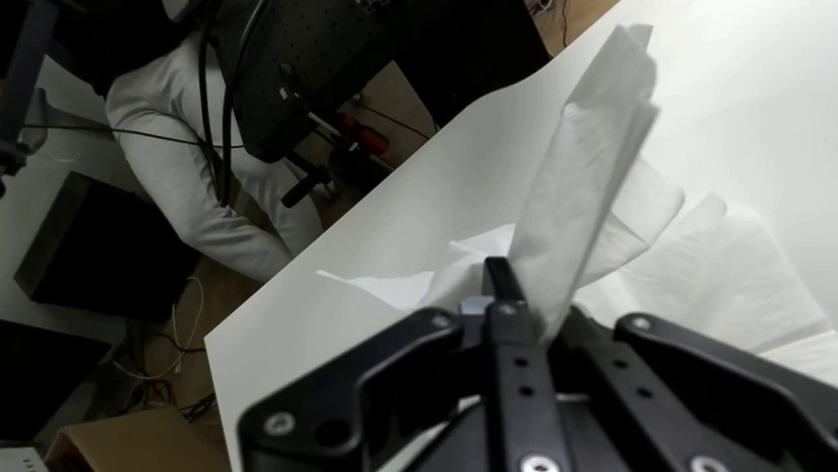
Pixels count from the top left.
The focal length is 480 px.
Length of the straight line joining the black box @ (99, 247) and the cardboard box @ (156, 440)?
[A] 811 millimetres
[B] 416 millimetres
A
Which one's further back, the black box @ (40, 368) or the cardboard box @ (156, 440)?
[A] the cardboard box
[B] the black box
B
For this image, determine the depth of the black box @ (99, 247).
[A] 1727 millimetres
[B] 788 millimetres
A
